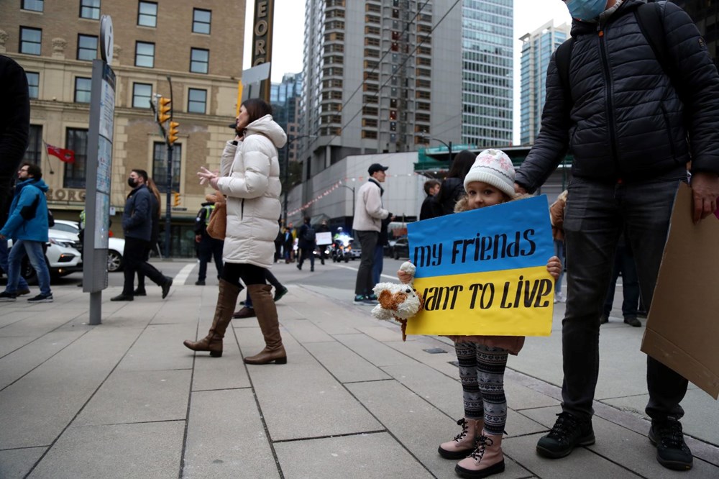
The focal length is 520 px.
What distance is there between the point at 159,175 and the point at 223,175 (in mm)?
31036

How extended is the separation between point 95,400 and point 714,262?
3120 mm

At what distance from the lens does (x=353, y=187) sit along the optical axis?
64.1 m

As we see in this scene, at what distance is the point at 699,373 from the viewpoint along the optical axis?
1.99 m

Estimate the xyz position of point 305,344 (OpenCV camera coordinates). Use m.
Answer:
(-0.48, 0.94, 4.68)

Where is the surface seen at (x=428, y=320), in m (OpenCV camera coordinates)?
(0.31, 0.37, 2.37)

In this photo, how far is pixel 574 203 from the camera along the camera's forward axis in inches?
98.4

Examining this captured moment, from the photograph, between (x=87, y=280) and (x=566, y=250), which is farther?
(x=87, y=280)

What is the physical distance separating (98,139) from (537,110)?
1060 inches

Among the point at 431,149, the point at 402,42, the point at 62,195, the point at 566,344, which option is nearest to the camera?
the point at 566,344

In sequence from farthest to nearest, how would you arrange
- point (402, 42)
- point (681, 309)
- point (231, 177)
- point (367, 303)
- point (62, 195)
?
point (402, 42) → point (62, 195) → point (367, 303) → point (231, 177) → point (681, 309)

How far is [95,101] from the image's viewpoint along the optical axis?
5.05 metres

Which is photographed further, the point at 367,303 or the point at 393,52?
the point at 393,52

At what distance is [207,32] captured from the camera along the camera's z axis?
110 feet

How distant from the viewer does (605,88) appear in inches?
91.4

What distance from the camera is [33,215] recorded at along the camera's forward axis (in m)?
7.16

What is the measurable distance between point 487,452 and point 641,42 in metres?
1.86

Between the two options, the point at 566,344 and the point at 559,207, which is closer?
the point at 566,344

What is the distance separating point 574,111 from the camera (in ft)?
8.18

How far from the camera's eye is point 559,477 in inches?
80.8

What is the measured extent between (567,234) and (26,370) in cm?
353

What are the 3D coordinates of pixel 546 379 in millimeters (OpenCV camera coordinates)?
(1268, 947, 3535)

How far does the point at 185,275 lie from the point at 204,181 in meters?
10.2
